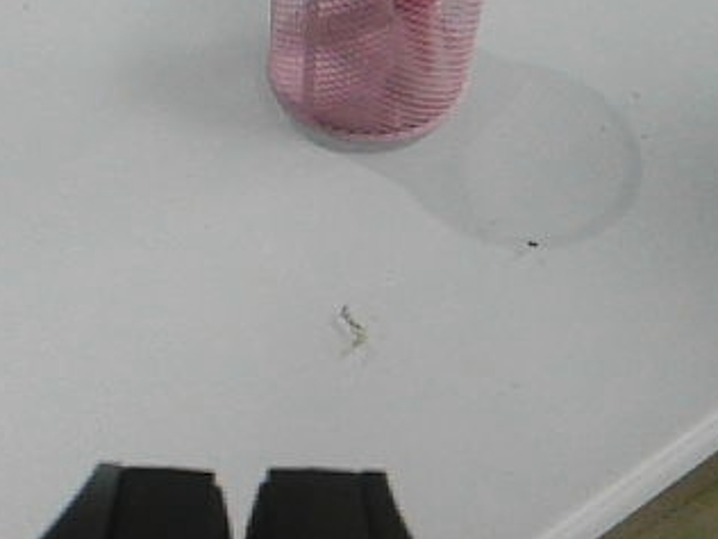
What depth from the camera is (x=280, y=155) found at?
428 millimetres

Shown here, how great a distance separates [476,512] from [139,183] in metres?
0.173

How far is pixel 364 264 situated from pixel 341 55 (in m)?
0.075

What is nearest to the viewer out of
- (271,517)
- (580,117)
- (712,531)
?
(271,517)

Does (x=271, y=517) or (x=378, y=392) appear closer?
(x=271, y=517)

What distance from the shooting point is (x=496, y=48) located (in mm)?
468

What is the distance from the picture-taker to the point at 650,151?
443 mm

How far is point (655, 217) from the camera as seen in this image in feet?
1.397

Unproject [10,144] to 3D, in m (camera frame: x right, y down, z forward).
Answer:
(-0.135, -0.049, 0.421)

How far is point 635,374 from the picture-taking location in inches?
15.23

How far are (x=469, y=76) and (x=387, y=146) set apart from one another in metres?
0.051

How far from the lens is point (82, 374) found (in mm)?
369

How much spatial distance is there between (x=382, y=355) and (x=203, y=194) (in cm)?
9.4

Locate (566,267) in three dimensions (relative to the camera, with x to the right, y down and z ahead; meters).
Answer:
(0.074, -0.001, 0.409)

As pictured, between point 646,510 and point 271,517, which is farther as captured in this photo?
point 646,510

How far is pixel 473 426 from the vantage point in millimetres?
371

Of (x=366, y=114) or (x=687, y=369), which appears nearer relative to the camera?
(x=687, y=369)

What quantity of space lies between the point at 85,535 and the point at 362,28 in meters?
0.312

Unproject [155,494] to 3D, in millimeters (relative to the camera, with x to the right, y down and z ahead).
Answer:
(-20, 22, 106)

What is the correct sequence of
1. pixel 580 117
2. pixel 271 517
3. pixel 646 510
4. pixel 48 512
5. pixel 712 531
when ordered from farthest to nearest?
pixel 712 531 > pixel 580 117 > pixel 646 510 > pixel 48 512 > pixel 271 517

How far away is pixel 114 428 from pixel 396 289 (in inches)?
4.36

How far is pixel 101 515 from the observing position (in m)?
0.100

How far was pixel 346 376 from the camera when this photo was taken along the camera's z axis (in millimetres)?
377
